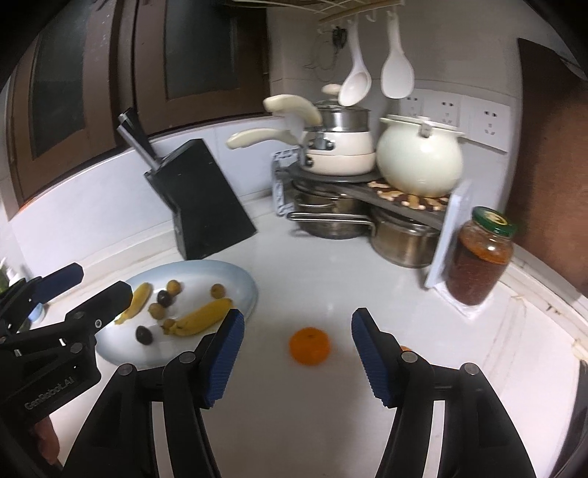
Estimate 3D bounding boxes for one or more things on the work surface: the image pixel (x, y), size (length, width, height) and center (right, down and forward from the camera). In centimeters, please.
1. orange tangerine: [310, 346]; [4.5, 3.3, 3.8]; [1.8, 12.7, 23.8] cm

